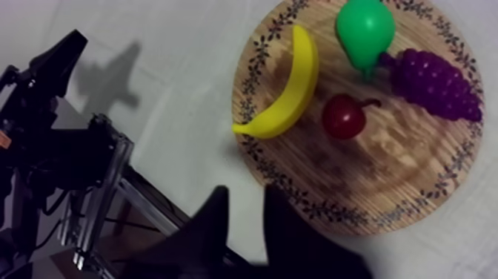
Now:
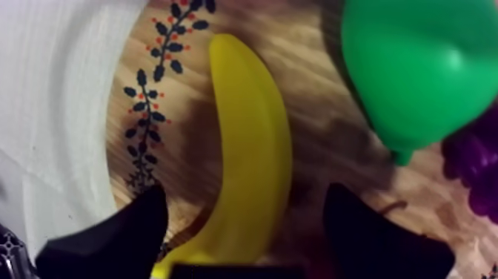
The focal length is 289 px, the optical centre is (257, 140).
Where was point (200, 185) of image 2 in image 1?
[278, 87]
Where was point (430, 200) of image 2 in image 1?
[388, 106]
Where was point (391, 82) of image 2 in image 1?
[348, 29]
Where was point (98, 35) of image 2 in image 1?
[243, 22]
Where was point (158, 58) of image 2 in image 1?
[271, 32]
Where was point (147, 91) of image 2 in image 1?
[263, 44]
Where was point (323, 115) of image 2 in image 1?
[334, 60]
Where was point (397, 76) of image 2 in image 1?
[349, 26]
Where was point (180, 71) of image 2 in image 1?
[279, 38]
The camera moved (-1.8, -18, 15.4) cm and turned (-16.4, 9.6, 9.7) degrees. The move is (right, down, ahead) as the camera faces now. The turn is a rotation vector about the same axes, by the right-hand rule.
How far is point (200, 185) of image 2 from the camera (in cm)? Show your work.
Match in image 1: (278, 87)
Lens distortion: small
With the camera's turn undone = (278, 87) rotated by (16.4, -9.6, -9.7) degrees = (211, -5)
Disparity in y = -5 - 185 = -190 px
Pixels from centre = -5 - 140 = -145 px
Depth = (focal length * move down - pixels from centre * move ahead) / disparity = (289 * (-18) - (-145) * 15.4) / (-190) = (-5202 - (-2233)) / (-190) = -2969 / (-190) = 15.6 cm
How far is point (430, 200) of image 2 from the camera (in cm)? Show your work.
Match in image 1: (388, 106)
Lens distortion: too large to triangulate
Depth ~ 14.3 cm
